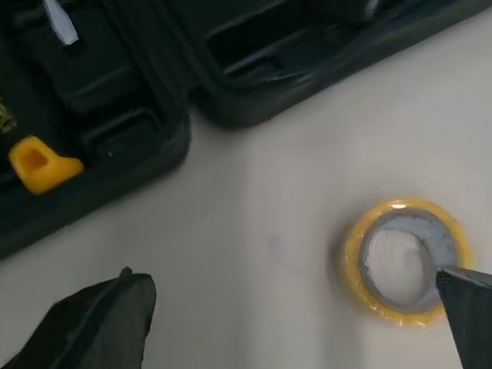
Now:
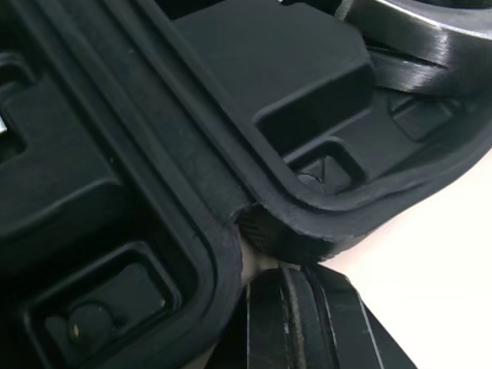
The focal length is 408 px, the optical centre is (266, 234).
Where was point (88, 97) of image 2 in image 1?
[119, 20]
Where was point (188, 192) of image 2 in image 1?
[164, 75]
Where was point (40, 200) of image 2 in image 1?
[94, 76]
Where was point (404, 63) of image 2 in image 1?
[317, 1]
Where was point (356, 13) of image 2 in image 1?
out of view
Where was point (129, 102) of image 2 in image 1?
[139, 24]
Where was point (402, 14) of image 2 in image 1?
out of view
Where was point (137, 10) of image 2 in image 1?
out of view
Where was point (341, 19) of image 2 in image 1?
out of view
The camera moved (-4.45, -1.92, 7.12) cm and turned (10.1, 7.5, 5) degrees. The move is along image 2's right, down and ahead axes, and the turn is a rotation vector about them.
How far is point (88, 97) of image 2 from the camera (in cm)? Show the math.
Match in image 1: (119, 20)
Lens distortion: small
With the camera's turn undone = (119, 20) rotated by (-10.1, -7.5, -5) degrees = (53, 111)
Parallax in x = 53 - 88 = -35 px
Pixels from centre = 53 - 266 = -213 px
Depth = (focal length * move right - pixels from centre * move ahead) / parallax = (408 * (-4.45) - (-213) * 7.12) / (-35) = (-1815.6 - (-1516.56)) / (-35) = -299.04 / (-35) = 8.5 cm
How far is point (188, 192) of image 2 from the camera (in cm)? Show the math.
Match in image 1: (164, 75)
Lens distortion: small
With the camera's turn undone = (164, 75) rotated by (-10.1, -7.5, -5) degrees = (101, 160)
Parallax in x = 101 - 188 = -87 px
Pixels from centre = 101 - 266 = -165 px
Depth = (focal length * move right - pixels from centre * move ahead) / parallax = (408 * (-4.45) - (-165) * 7.12) / (-87) = (-1815.6 - (-1174.8)) / (-87) = -640.8 / (-87) = 7.4 cm
